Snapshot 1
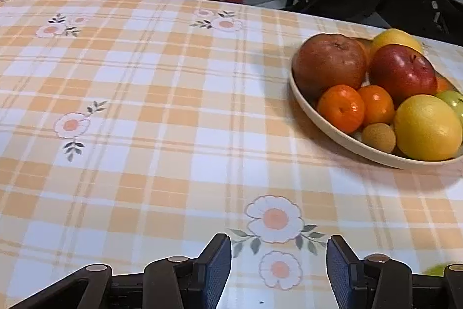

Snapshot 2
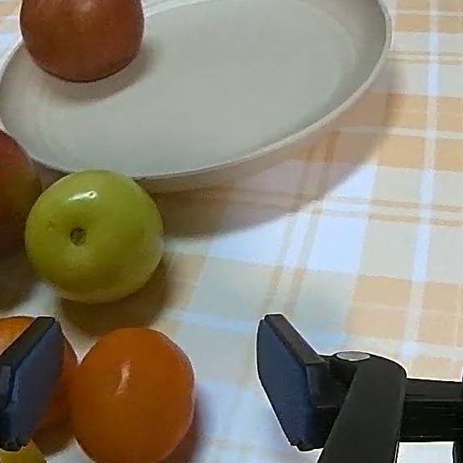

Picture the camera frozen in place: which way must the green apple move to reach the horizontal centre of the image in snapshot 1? Left
